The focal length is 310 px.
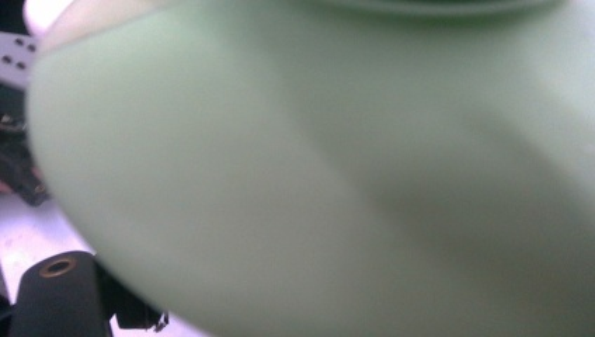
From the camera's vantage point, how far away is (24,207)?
277mm

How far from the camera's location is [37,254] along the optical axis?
25.2 centimetres

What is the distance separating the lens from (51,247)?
0.834ft

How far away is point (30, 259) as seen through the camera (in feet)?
0.819

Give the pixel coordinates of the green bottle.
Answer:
(337, 162)

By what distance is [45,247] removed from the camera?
0.835ft
